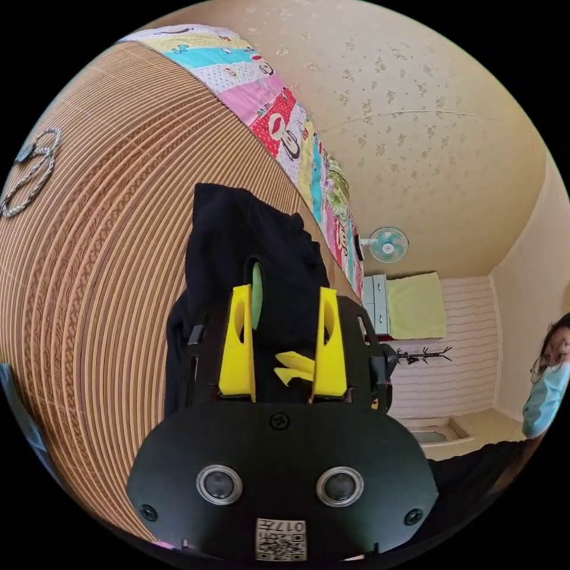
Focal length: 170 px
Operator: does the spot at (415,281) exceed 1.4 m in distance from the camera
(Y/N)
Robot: Y
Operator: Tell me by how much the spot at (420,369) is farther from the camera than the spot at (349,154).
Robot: I'd say 1.22 m.
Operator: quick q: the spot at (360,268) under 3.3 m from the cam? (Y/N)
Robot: Y
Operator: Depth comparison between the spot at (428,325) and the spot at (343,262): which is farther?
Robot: The spot at (428,325), by depth.
